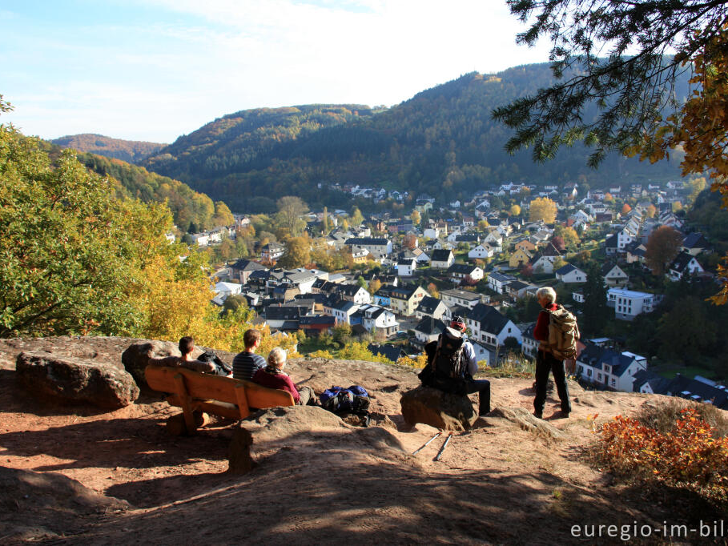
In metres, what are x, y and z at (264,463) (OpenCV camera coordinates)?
(-0.79, 1.52, 3.71)

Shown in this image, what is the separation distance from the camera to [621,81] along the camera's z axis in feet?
14.9

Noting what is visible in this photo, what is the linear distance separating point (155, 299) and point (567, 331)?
12.0 m

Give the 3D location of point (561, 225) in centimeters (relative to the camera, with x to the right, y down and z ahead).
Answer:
(3305, -797, 7709)

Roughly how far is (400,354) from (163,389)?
88.3 ft

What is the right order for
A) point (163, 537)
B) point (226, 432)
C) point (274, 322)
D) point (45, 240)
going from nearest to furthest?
1. point (163, 537)
2. point (226, 432)
3. point (45, 240)
4. point (274, 322)

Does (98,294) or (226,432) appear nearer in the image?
(226,432)

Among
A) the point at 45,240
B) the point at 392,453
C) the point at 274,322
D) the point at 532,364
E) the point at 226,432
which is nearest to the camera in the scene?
the point at 392,453

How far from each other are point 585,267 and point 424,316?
20.6 metres

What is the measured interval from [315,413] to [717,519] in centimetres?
331

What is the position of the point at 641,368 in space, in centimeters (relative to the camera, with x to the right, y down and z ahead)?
(1682, 580, 2772)

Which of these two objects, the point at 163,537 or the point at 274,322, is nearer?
the point at 163,537

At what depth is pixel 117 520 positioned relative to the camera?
124 inches

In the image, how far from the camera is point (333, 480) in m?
3.27

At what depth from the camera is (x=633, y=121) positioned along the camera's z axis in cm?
468

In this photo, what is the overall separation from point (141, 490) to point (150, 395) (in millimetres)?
2246

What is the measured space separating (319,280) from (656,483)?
2285 inches

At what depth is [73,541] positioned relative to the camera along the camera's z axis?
2725mm

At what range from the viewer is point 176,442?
191 inches

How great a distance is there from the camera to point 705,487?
363 cm

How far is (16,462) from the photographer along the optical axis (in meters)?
4.23

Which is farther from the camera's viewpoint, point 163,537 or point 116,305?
point 116,305

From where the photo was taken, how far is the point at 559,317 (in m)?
5.07
